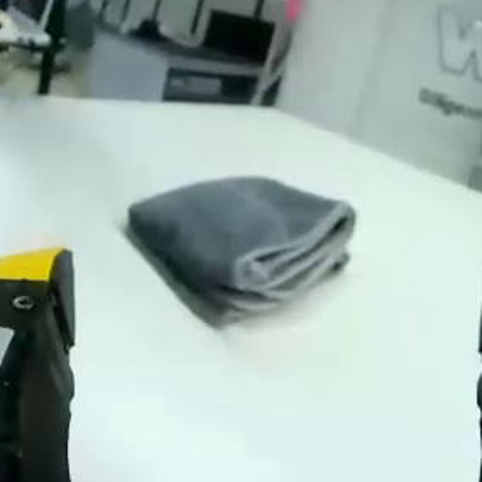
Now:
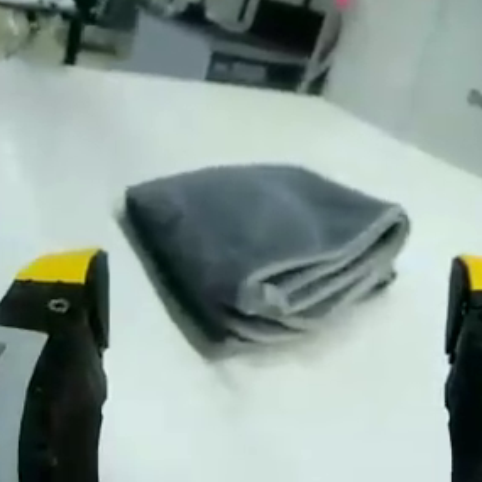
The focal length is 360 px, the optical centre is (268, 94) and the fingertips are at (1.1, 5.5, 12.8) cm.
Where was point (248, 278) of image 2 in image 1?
[235, 263]
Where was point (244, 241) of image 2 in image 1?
[228, 235]
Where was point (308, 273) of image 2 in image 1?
[279, 257]
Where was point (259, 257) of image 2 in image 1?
[242, 247]
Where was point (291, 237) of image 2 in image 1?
[264, 231]
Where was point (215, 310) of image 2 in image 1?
[214, 289]
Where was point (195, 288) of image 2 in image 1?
[196, 274]
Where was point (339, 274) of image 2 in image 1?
[303, 257]
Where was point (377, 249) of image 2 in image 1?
[332, 237]
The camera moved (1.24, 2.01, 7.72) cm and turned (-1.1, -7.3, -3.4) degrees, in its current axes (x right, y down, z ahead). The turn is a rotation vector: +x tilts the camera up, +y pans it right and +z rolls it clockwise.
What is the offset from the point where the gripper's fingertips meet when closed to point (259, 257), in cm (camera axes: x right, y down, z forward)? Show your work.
Match in image 1: (242, 247)
Lens distortion: too large to triangulate
Estimated depth: about 21.4 cm
Right of the camera: about -0.6 cm
Down from the camera: about 10.5 cm
Offset = (right, down, depth) - fingertips = (-0.6, 10.5, 21.4) - (1.1, 5.5, 12.8) = (-1.7, 5.0, 8.6) cm
If I closed now, would that point be between the fingertips? no
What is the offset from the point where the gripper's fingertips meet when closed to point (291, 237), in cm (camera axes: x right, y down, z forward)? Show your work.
Match in image 1: (264, 231)
Lens distortion: small
With the camera's turn undone = (264, 231) rotated by (1.1, 7.3, 3.4) degrees = (302, 225)
Shift in y = 225 - 237 = -12 px
Pixels from centre = 225 - 94 = 131 px
Depth = (focal length * move down - pixels from centre * move ahead) / shift = (360 * 2.01 - 131 * 7.72) / (-12) = (723.6 - 1011.32) / (-12) = -287.72 / (-12) = 24.0 cm
Right of the camera: about 1.6 cm
Down from the camera: about 10.1 cm
Offset = (right, down, depth) - fingertips = (1.6, 10.1, 24.0) - (1.1, 5.5, 12.8) = (0.5, 4.6, 11.2) cm
If I closed now, would that point be between the fingertips? no
